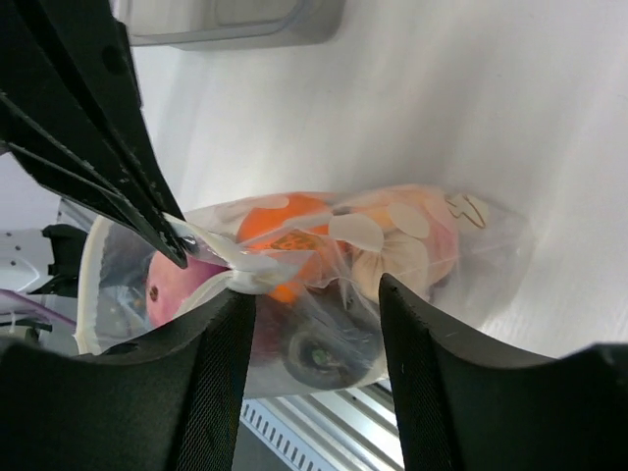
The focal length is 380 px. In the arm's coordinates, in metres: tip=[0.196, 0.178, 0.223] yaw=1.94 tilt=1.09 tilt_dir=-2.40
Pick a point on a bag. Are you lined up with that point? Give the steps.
Bag: pixel (491, 245)
Where the gripper would land, going straight down: (344, 270)
Offset right in the picture ≈ 0.038 m
Offset up in the picture ≈ 0.014 m
Picture right, in the arm's axes = (cos(yaw), sin(yaw)) = (cos(1.94), sin(1.94)) = (-0.361, 0.933)
Picture up, in the arm's axes = (-sin(yaw), cos(yaw)) = (-0.933, -0.361)
Move = offset right × picture right + offset up × picture up = 0.038 × (-0.361, 0.933) + 0.014 × (-0.933, -0.361) = (-0.027, 0.030) m
Target = tip + move = (0.196, 0.178) + (-0.027, 0.030) = (0.169, 0.208) m
Distance to move = √((-0.027)² + 0.030²) = 0.040 m
Lined up (within 0.02 m)? 0.040 ≥ 0.02, so no
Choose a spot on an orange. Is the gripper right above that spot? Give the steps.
Orange: pixel (280, 221)
Where the gripper would land, going straight down: (344, 270)
Offset right in the picture ≈ -0.036 m
Offset up in the picture ≈ 0.025 m
Picture right, in the arm's axes = (cos(yaw), sin(yaw)) = (cos(1.94), sin(1.94)) = (-0.361, 0.933)
Picture up, in the arm's axes = (-sin(yaw), cos(yaw)) = (-0.933, -0.361)
Move = offset right × picture right + offset up × picture up = -0.036 × (-0.361, 0.933) + 0.025 × (-0.933, -0.361) = (-0.010, -0.043) m
Target = tip + move = (0.196, 0.178) + (-0.010, -0.043) = (0.186, 0.135) m
Distance to move = √((-0.010)² + (-0.043)²) = 0.044 m
Lined up (within 0.02 m)? 0.044 ≥ 0.02, so no
